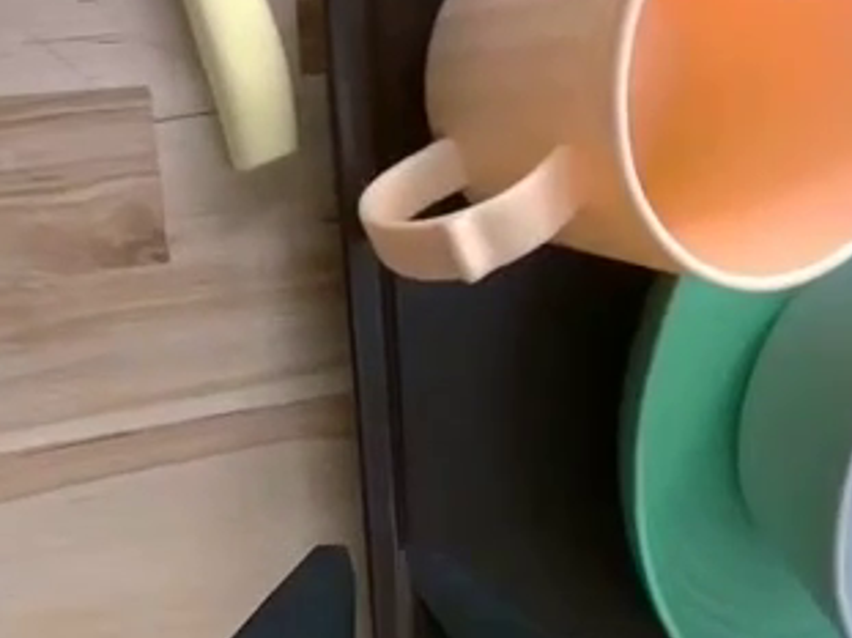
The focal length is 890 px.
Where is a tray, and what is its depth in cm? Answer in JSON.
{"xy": [489, 406], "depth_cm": 27.7}
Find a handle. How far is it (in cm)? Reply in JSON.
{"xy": [456, 247], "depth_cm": 17.1}
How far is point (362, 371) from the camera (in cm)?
24.9
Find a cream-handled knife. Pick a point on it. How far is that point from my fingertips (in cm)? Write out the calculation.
Where the fingertips would meet: pixel (383, 594), depth ≈ 11.0 cm
Cream-handled knife: pixel (231, 20), depth ≈ 20.6 cm
Ahead = object depth − fingertip depth = 20.6 − 11.0 = 9.6 cm
Right of the fingertips ≈ -2.6 cm
Down from the fingertips ≈ -11.7 cm
Distance = √(ahead² + right² + down²) = √(9.6² + (-2.6)² + (-11.7)²) = 15.4 cm
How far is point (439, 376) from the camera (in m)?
0.268
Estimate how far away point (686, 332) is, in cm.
26.5
